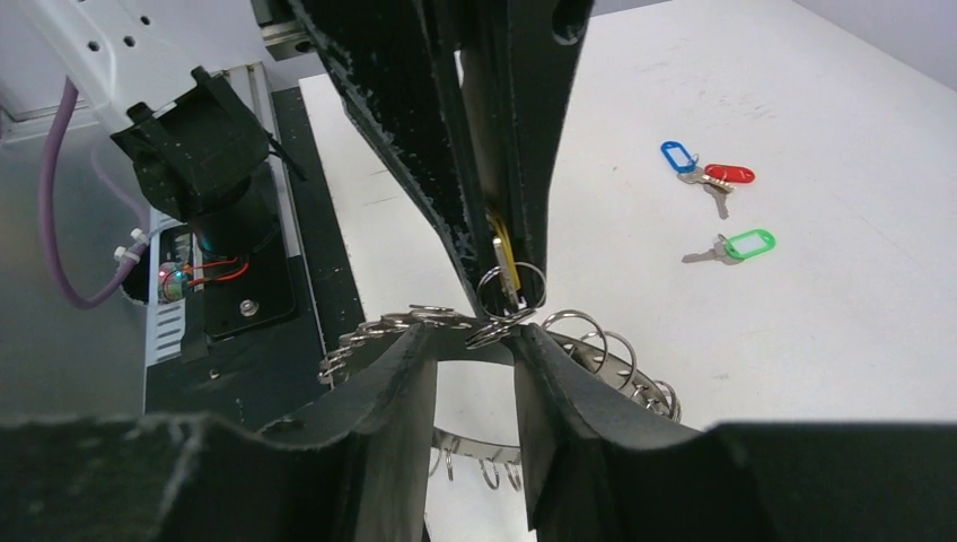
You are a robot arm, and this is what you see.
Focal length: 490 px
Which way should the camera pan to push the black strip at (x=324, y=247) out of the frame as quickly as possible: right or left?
right
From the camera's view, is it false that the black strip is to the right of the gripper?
yes
